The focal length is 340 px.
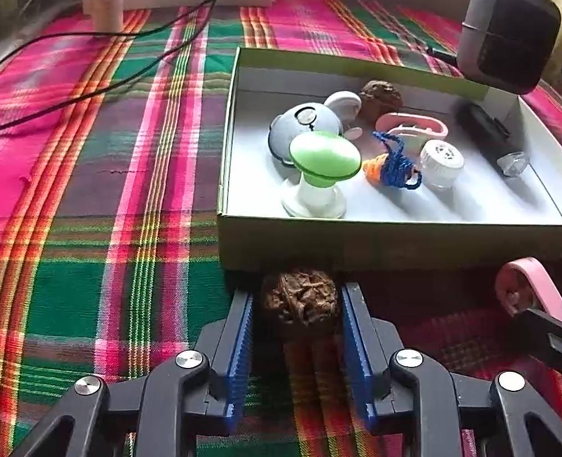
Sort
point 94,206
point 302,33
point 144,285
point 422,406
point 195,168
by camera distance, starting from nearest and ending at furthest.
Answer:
point 422,406 → point 144,285 → point 94,206 → point 195,168 → point 302,33

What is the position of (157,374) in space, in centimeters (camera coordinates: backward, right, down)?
(-7.5, -3.1, 3.6)

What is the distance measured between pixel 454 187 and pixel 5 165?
288 millimetres

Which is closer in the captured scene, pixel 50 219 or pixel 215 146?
pixel 50 219

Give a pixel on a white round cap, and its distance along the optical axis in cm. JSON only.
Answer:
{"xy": [441, 162], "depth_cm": 17.7}

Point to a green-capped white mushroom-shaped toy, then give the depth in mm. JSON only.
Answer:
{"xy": [324, 173], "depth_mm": 140}

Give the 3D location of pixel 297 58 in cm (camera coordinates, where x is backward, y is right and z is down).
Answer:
(-21.0, 1.0, -11.4)

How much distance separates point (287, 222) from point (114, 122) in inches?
5.96

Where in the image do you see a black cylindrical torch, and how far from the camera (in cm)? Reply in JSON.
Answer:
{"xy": [492, 139], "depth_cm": 20.8}

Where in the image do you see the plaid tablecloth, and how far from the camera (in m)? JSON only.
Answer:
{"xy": [74, 217], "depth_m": 0.151}

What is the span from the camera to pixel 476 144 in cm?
22.8

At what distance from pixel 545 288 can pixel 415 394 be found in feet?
0.32

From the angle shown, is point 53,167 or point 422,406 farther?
point 53,167

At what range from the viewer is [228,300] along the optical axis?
0.14 metres

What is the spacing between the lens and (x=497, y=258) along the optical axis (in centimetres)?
15.4

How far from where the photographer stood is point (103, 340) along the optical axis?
119 mm

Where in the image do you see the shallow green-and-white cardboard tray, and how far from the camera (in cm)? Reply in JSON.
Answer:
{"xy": [408, 242], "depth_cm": 13.3}

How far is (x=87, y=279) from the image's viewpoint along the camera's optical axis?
133 millimetres

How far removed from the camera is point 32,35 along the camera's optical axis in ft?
0.98

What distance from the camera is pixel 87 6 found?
324 millimetres

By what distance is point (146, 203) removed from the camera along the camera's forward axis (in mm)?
162

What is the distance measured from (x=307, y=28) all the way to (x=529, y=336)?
0.35 metres
